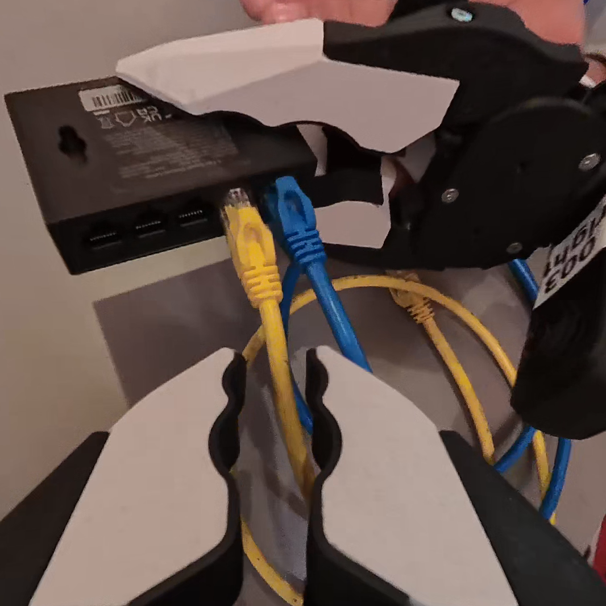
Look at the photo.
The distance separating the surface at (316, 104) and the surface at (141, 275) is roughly thirteen centimetres.
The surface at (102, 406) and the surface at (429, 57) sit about eighteen centimetres from each other.
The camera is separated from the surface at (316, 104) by fifteen centimetres.
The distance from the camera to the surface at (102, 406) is twenty-one centimetres.
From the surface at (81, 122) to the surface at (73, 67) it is fourteen centimetres.
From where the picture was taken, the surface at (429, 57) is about fourteen centimetres away.
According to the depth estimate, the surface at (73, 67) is twenty-six centimetres from the camera.
